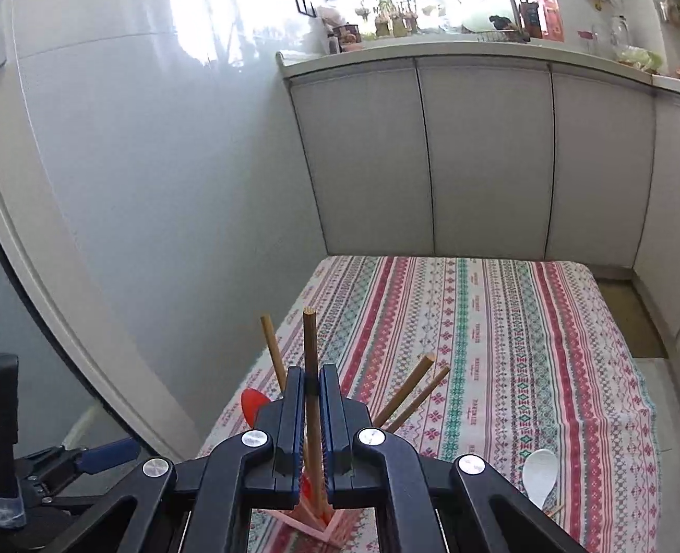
Estimate depth: the spot at (x=79, y=257). Measure in meters. Leave out the unit.

0.256

Where along the depth axis is the spot at (x=340, y=454), counting from the camera, in meters? Leave out the unit.

0.073

Depth of the holder at (x=312, y=527) from the viewer, in meters? Leave out the unit.

0.194

